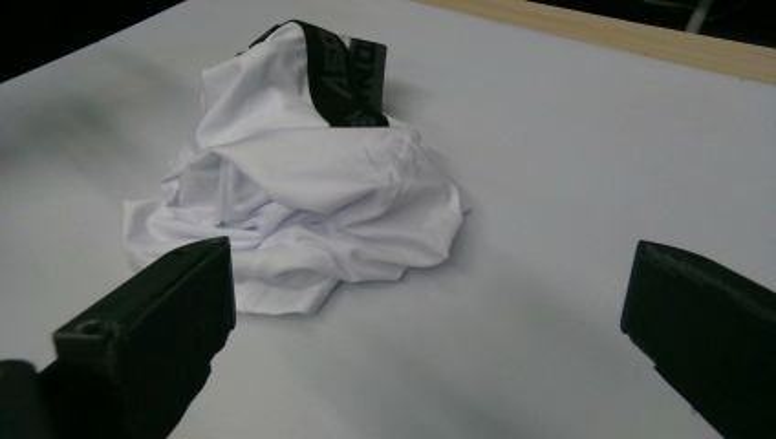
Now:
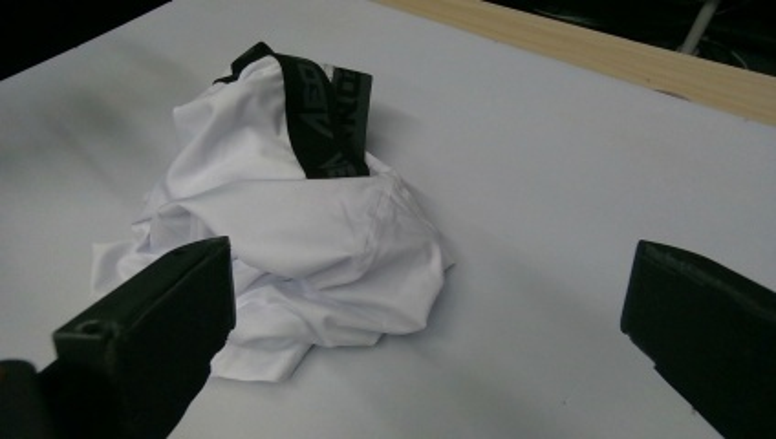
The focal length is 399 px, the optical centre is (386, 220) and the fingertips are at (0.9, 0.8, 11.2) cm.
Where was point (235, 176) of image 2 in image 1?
[262, 128]
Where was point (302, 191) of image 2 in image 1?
[327, 137]
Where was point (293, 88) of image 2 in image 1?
[314, 52]
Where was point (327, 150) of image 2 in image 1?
[347, 107]
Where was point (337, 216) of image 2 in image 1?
[361, 158]
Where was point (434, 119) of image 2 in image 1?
[446, 89]
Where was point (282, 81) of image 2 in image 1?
[305, 44]
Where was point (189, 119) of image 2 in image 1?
[218, 79]
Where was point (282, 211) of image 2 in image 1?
[310, 153]
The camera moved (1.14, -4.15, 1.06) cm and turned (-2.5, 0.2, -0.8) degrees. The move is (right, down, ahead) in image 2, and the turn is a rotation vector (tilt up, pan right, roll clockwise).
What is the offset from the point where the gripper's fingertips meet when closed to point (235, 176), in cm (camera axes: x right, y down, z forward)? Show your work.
In image 1: (262, 128)
Lens distortion: small
Without the rotation = (262, 128) rotated by (2.5, -0.2, 0.8) degrees = (261, 108)
Parallax in y = 108 - 176 = -68 px
Pixels from centre = 108 - 220 = -112 px
Depth = (focal length * move down - pixels from centre * move ahead) / parallax = (399 * (-4.15) - (-112) * 1.06) / (-68) = (-1655.85 - (-118.72)) / (-68) = -1537.13 / (-68) = 22.6 cm
Right of the camera = (x - centre x) * depth / focal length = (235 - 386) * 22.6 / 399 = -8.6 cm
Down from the camera = (y - centre y) * depth / focal length = (176 - 220) * 22.6 / 399 = -2.5 cm
Offset = (right, down, depth) - fingertips = (-8.6, -2.5, 22.6) - (0.9, 0.8, 11.2) = (-9.5, -3.3, 11.4) cm
If I closed now, would that point be between the fingertips? no
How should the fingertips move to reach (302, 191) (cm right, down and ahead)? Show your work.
In image 1: (327, 137)
Lens distortion: small
Without the rotation = (327, 137) rotated by (2.5, -0.2, 0.8) degrees = (326, 118)
Parallax in y = 118 - 191 = -73 px
Pixels from centre = 118 - 220 = -102 px
Depth = (focal length * move down - pixels from centre * move ahead) / parallax = (399 * (-4.15) - (-102) * 1.06) / (-73) = (-1655.85 - (-108.12)) / (-73) = -1547.73 / (-73) = 21.2 cm
Right of the camera = (x - centre x) * depth / focal length = (302 - 386) * 21.2 / 399 = -4.5 cm
Down from the camera = (y - centre y) * depth / focal length = (191 - 220) * 21.2 / 399 = -1.5 cm
Offset = (right, down, depth) - fingertips = (-4.5, -1.5, 21.2) - (0.9, 0.8, 11.2) = (-5.4, -2.3, 10.0) cm
If I closed now, would that point be between the fingertips? no
